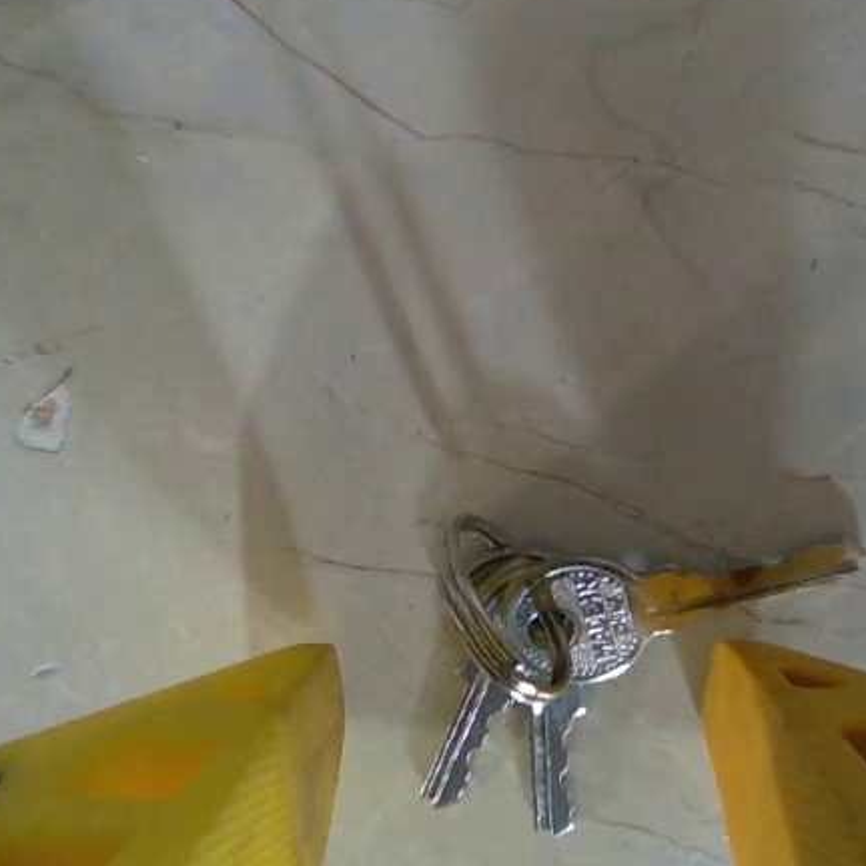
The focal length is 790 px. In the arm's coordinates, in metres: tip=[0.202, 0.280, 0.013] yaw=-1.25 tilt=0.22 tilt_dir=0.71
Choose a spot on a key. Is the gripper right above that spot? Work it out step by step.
Key: at (524, 626)
Going straight down, the gripper lands at: (524, 686)
Gap right in the picture ≈ 0.001 m
Gap up in the picture ≈ 0.009 m
Picture right, in the arm's axes = (cos(yaw), sin(yaw)) = (cos(-1.25), sin(-1.25)) = (0.315, -0.949)
Picture up, in the arm's axes = (-sin(yaw), cos(yaw)) = (0.949, 0.315)
Move = gap right * picture right + gap up * picture up = 0.001 * (0.315, -0.949) + 0.009 * (0.949, 0.315) = (0.009, 0.002) m
New position = tip + move = (0.202, 0.280) + (0.009, 0.002) = (0.211, 0.282) m
Length of the move = sqrt(0.009^2 + 0.002^2) = 0.009 m
Lined up (within 0.02 m)? 0.009 < 0.02, so yes
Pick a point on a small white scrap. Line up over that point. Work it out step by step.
Small white scrap: at (43, 423)
Going straight down, the gripper lands at: (524, 686)
Gap right in the picture ≈ -0.055 m
Gap up in the picture ≈ 0.032 m
Picture right, in the arm's axes = (cos(yaw), sin(yaw)) = (cos(-1.25), sin(-1.25)) = (0.315, -0.949)
Picture up, in the arm's axes = (-sin(yaw), cos(yaw)) = (0.949, 0.315)
Move = gap right * picture right + gap up * picture up = -0.055 * (0.315, -0.949) + 0.032 * (0.949, 0.315) = (0.013, 0.062) m
New position = tip + move = (0.202, 0.280) + (0.013, 0.062) = (0.215, 0.342) m
Length of the move = sqrt(0.013^2 + 0.062^2) = 0.063 m
Lined up before moving (within 0.02 m)? 0.063 >= 0.02, so no
